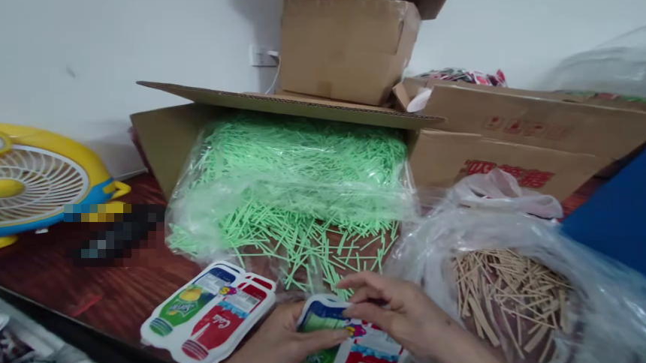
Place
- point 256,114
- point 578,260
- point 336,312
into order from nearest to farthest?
point 336,312 → point 578,260 → point 256,114

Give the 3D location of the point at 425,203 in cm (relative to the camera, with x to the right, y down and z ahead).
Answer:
(22.6, 6.4, 50.8)

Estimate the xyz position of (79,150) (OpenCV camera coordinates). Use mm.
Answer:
(-457, -80, 475)

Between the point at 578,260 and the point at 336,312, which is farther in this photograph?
the point at 578,260

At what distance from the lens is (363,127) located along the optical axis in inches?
24.63

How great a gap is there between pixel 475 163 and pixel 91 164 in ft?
2.931

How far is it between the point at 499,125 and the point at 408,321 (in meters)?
0.592

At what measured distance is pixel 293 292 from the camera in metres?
0.408

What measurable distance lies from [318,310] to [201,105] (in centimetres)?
57.0

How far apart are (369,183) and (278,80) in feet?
2.483

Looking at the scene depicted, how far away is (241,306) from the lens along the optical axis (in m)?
0.378

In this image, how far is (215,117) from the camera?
0.584m

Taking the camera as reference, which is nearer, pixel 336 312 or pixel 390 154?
pixel 336 312

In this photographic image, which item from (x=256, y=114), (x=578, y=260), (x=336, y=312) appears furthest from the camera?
(x=256, y=114)

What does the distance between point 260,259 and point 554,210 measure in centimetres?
64.3

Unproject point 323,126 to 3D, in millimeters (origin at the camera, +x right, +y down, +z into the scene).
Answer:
(2, -204, 644)

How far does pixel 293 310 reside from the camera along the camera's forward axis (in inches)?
10.59

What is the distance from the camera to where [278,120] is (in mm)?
649

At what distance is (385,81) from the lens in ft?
2.537

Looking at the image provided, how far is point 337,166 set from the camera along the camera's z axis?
56.1cm

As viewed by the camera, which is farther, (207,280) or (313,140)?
(313,140)

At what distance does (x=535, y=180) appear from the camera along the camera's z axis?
621 mm

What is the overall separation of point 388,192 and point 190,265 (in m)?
0.441
